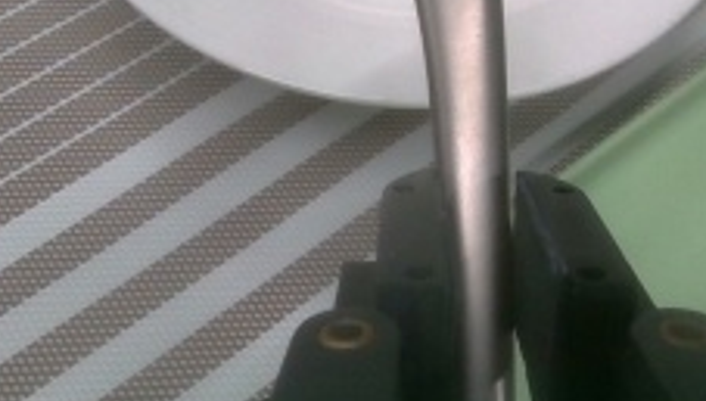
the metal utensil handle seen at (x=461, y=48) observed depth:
9.7 centimeters
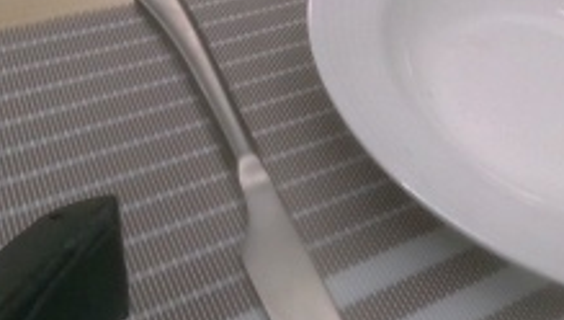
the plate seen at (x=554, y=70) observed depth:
24.1 centimeters
